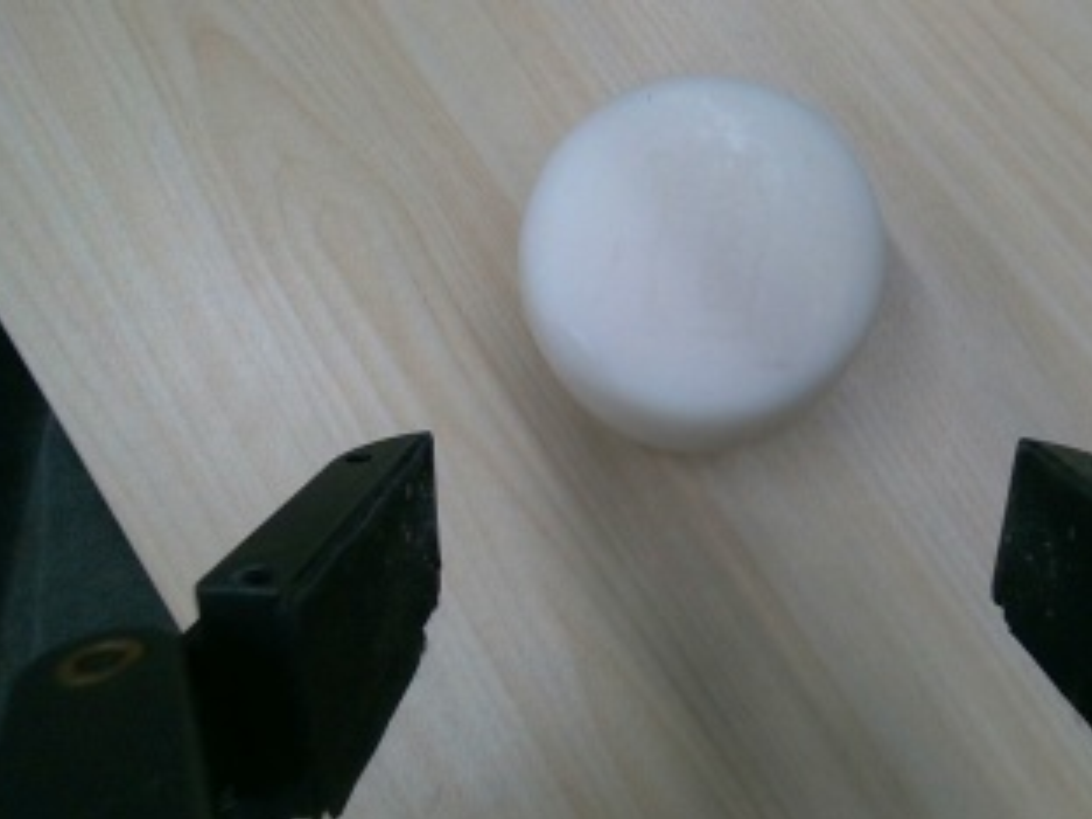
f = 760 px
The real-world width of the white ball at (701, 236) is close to 0.06 m.
